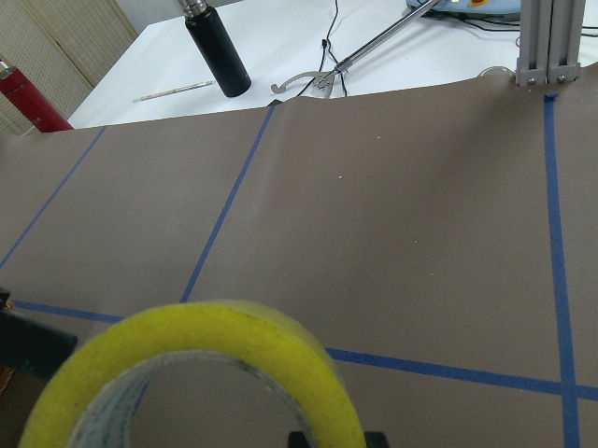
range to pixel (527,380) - 35 cm
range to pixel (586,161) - 45 cm
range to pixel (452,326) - 39 cm
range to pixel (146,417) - 45 cm
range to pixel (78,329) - 56 cm
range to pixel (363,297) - 44 cm
